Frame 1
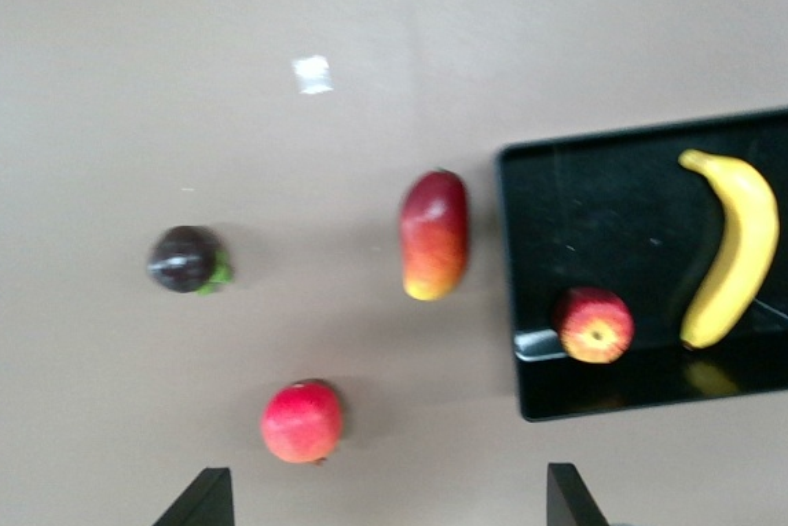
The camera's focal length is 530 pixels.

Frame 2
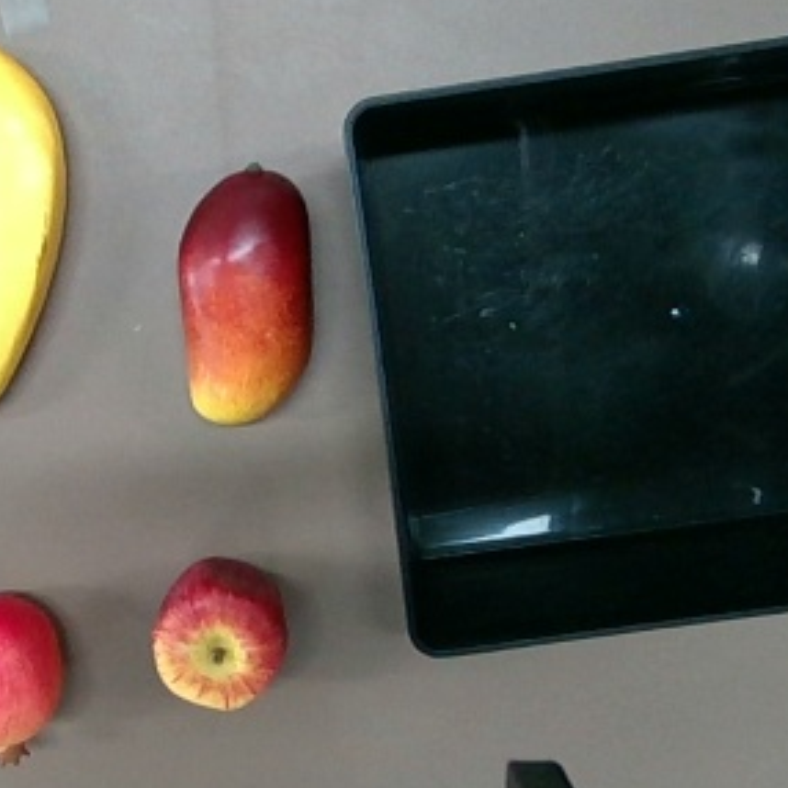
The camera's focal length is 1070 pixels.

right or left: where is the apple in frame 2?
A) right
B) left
B) left
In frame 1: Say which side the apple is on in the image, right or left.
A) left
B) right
B) right
